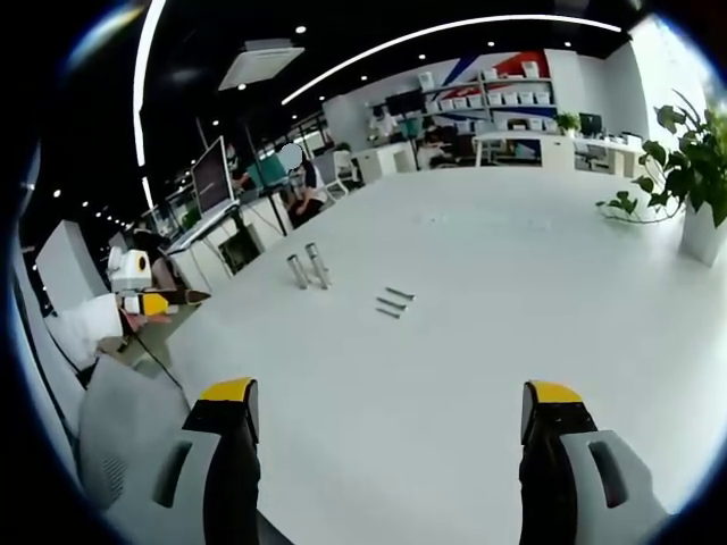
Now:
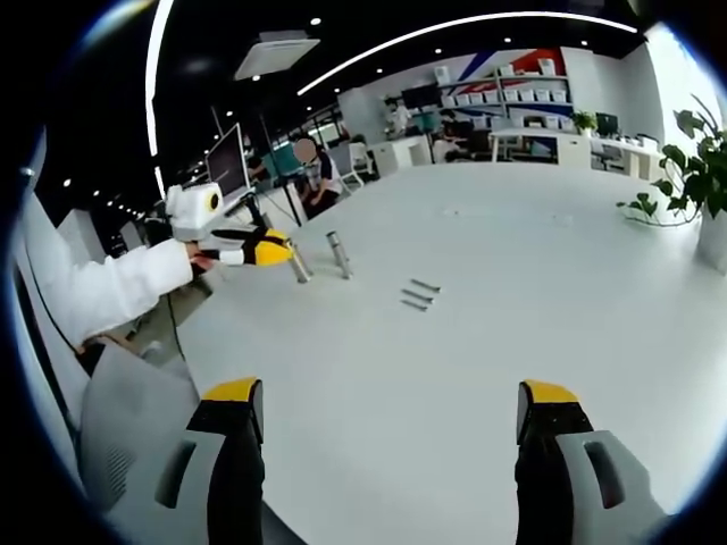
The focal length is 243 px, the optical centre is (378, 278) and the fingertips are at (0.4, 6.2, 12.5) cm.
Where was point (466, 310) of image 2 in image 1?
[439, 316]
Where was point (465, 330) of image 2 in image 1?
[437, 336]
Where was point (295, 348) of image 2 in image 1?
[278, 355]
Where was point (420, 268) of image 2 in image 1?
[396, 275]
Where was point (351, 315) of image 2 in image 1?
[329, 323]
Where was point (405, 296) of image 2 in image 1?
[380, 304]
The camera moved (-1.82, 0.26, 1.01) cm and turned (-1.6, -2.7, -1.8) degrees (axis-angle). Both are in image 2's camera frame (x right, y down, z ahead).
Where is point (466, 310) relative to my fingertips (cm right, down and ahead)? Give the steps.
Same point in image 1: (439, 316)
Lens distortion: too large to triangulate
Estimated depth ≈ 27.5 cm
Right of the camera ≈ 10.5 cm
Down from the camera ≈ 3.8 cm
From the fingertips = (right, down, depth) - fingertips = (10.5, 3.8, 27.5) - (0.4, 6.2, 12.5) = (10.1, -2.4, 15.0) cm
Between the fingers? no
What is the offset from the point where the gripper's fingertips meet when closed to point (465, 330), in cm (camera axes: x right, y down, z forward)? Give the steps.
Same point in image 1: (437, 336)
Lens distortion: too large to triangulate
Estimated depth ≈ 25.0 cm
Right of the camera ≈ 9.6 cm
Down from the camera ≈ 5.8 cm
From the fingertips = (right, down, depth) - fingertips = (9.6, 5.8, 25.0) - (0.4, 6.2, 12.5) = (9.2, -0.4, 12.5) cm
Between the fingers? no
